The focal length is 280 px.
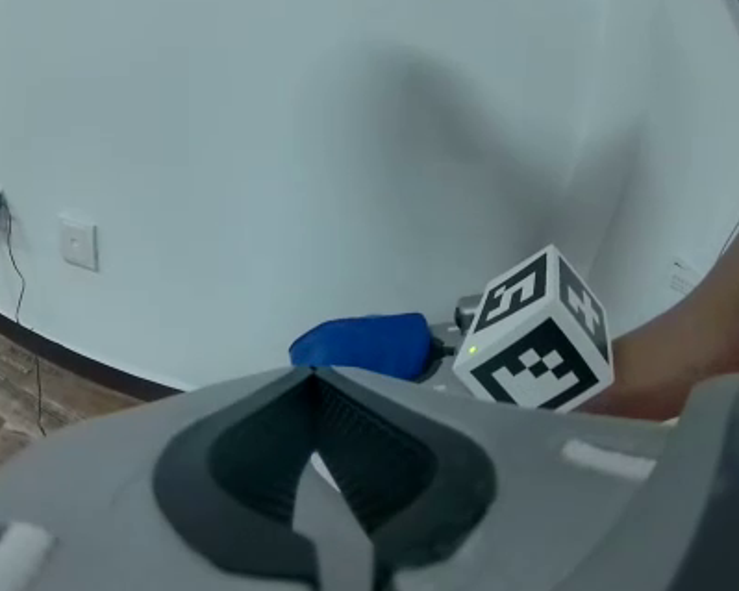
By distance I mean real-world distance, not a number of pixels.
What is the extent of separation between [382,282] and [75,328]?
636 mm

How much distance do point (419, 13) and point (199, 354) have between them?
27.04 inches

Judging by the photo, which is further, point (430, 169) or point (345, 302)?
point (345, 302)

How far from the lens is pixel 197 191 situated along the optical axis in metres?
0.33

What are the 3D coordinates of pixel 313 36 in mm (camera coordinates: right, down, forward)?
(-59, -337, 261)

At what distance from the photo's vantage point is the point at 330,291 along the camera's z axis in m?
0.46

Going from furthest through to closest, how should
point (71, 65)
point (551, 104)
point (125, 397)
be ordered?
point (125, 397), point (551, 104), point (71, 65)

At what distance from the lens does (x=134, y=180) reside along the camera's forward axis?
0.30 meters

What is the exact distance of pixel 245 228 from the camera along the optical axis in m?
0.38

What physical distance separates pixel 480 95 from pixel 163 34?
47.9 centimetres

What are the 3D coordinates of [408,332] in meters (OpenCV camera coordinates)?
(0.035, 0.034, 0.264)

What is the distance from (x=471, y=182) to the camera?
419 millimetres

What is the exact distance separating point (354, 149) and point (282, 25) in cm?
20.3

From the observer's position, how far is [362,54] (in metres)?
0.29

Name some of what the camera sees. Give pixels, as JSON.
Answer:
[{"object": "cloth", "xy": [363, 343]}]

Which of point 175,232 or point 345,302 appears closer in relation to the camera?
point 175,232

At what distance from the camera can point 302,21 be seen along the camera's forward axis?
24.7 centimetres

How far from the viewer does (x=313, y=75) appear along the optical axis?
0.948 ft
